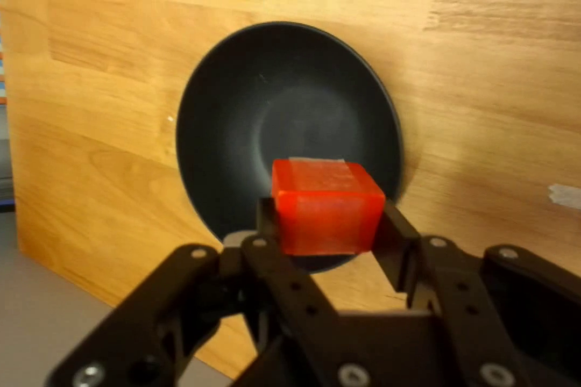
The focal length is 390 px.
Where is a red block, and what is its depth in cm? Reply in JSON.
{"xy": [329, 217], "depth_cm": 15.3}
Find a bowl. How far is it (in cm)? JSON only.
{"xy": [299, 118], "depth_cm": 30.9}
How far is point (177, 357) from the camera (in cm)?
10.0
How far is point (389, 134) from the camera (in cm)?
24.5
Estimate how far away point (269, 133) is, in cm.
32.2
